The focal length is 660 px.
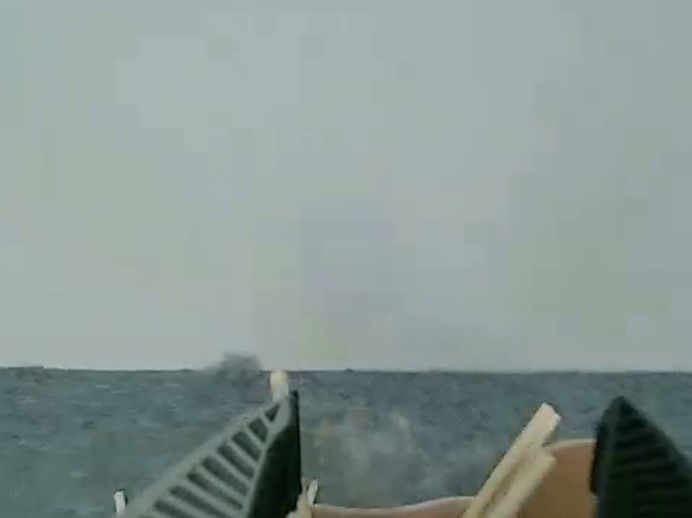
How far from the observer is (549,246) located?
464 millimetres

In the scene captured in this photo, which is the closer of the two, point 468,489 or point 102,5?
point 102,5

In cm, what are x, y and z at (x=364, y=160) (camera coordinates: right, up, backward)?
(1.2, 6.0, -40.5)

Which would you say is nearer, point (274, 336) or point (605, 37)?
point (605, 37)

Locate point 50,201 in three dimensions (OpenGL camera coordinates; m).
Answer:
(-0.174, 0.033, -0.397)

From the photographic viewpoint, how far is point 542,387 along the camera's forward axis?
0.54 meters

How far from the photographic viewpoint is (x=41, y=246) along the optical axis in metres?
0.41

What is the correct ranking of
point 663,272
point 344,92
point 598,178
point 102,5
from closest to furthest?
point 102,5 → point 344,92 → point 598,178 → point 663,272

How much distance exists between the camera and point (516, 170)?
0.42 metres

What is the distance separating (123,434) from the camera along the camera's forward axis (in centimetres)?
44.6

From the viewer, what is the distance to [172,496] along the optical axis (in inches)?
3.57

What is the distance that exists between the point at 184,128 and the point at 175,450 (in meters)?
0.21

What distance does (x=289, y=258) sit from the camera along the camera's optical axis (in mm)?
441

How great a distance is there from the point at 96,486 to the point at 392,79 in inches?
12.00

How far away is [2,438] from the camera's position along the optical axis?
428 mm

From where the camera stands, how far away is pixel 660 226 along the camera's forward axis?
465 mm

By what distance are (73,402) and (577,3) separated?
40.8cm

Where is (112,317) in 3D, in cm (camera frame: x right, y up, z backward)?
(-15.8, -4.0, -45.3)

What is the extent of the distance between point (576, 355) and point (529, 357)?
0.04m

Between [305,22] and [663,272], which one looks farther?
[663,272]

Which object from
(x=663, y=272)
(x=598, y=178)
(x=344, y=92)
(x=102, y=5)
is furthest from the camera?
(x=663, y=272)

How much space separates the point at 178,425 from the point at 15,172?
0.19 m

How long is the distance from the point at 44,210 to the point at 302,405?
219 mm
